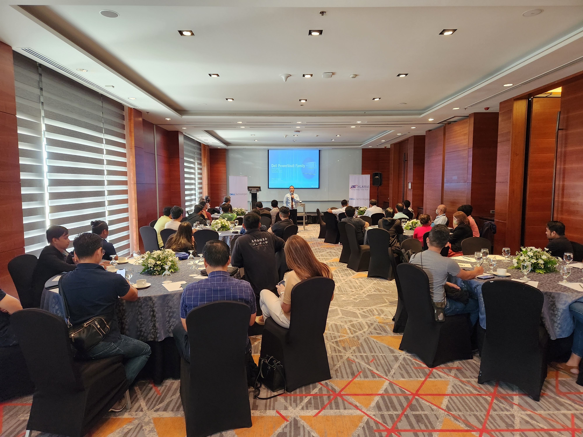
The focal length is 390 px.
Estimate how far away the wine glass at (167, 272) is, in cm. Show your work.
Edges: (165, 265), (167, 283)
Actual size ≈ 17.3 cm
Size in the image = √((167 − 165)² + (283 − 265)²) = 18 px
Depth = focal length × actual size / size in the image = 390 × 17.3 / 18 = 374.8 cm
